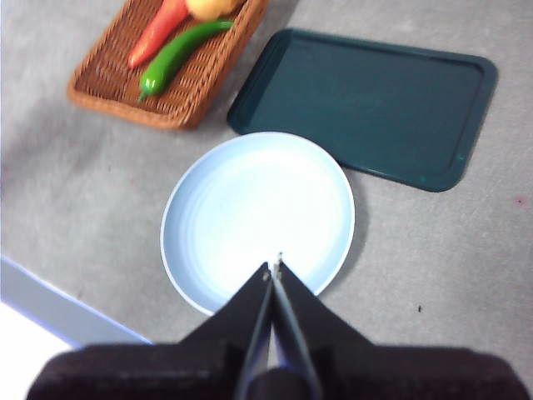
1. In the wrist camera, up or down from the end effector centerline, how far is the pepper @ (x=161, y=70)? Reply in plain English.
The gripper's vertical error to the pepper @ (x=161, y=70), expressed in its own frame, is 0.052 meters up.
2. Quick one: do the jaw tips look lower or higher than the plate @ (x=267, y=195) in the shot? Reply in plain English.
The jaw tips are lower in the shot.
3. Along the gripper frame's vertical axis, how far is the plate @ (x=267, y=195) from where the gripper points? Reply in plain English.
For the arm to point straight at the plate @ (x=267, y=195), its up/down shift in the gripper frame is 0.071 meters down.
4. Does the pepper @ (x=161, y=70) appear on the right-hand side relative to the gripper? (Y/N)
N
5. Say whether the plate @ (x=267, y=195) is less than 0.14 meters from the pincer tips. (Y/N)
N
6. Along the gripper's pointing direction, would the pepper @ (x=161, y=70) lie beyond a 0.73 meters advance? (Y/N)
N
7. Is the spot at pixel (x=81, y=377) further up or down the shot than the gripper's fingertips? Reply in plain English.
The spot at pixel (x=81, y=377) is further down in the shot.
